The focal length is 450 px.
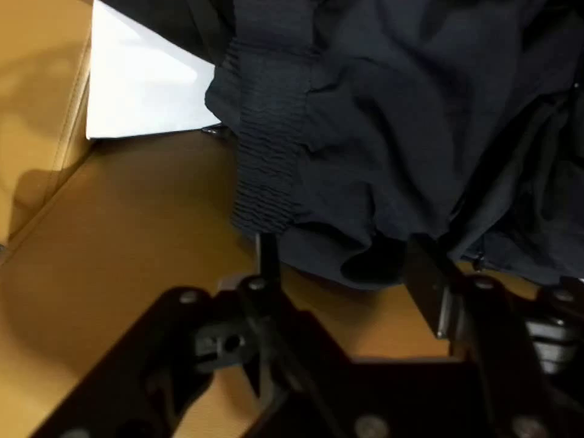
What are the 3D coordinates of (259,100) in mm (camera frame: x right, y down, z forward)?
(-20, -73, 274)

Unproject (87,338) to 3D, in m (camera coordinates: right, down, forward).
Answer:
(-0.143, 0.084, 0.304)

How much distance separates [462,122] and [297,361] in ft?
0.876

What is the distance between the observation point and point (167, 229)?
0.369 metres

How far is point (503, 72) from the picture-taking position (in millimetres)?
295

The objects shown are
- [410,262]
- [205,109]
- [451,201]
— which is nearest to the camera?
[410,262]

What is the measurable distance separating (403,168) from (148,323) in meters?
0.250

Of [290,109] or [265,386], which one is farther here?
[290,109]

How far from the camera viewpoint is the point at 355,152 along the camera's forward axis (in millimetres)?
299

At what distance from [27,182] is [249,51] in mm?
245

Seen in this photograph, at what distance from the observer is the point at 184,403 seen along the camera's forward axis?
111 mm

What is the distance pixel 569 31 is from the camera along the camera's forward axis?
347 mm

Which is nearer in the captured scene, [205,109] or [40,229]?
[40,229]

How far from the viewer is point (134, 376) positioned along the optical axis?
8.7 cm

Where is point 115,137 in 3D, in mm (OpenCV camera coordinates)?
(-153, -71, 378)

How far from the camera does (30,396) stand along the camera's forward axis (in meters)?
0.280

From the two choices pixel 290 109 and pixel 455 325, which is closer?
pixel 455 325

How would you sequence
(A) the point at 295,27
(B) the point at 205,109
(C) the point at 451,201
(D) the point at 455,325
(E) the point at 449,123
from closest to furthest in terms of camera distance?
1. (D) the point at 455,325
2. (A) the point at 295,27
3. (E) the point at 449,123
4. (C) the point at 451,201
5. (B) the point at 205,109

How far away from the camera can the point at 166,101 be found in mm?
381

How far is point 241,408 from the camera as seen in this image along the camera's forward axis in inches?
12.47

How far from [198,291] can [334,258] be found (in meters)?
0.214

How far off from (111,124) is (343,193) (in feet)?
0.666

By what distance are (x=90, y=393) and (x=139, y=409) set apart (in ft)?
0.034
